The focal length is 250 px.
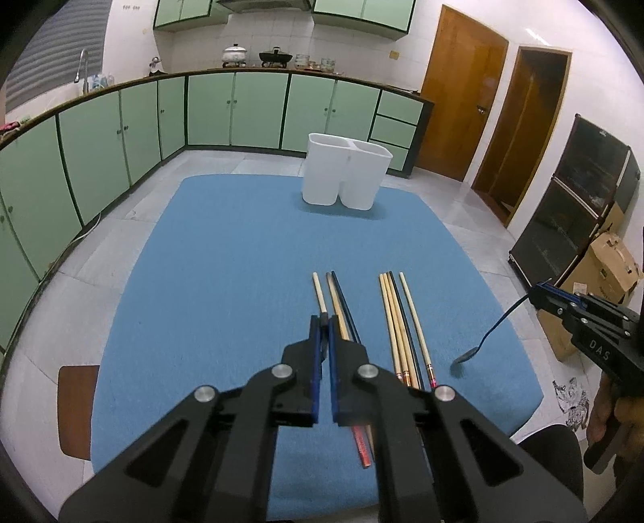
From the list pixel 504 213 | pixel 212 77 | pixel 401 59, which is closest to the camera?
pixel 212 77

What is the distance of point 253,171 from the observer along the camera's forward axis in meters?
1.715

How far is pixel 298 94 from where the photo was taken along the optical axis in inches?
65.15

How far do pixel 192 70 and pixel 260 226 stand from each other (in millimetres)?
2760

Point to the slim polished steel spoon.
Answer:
(489,332)

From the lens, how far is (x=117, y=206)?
3.807ft

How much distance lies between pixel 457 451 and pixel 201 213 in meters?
0.445

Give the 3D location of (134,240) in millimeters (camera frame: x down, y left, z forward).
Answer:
(-120, 968, 991)

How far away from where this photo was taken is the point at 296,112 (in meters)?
1.771

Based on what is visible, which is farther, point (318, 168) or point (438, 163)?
point (438, 163)

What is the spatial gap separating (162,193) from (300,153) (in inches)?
47.87

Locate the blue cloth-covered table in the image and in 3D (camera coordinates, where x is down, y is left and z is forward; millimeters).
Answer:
(242, 250), at (-20, 117, 340)

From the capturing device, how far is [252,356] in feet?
0.758

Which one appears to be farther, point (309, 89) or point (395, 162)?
point (395, 162)

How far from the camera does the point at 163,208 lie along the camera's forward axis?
1.218 metres

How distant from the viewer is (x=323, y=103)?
1706 millimetres

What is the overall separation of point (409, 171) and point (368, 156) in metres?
1.961

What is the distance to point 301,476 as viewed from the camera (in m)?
0.152

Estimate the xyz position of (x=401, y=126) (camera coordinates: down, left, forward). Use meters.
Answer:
(-1.168, -0.667, 1.806)
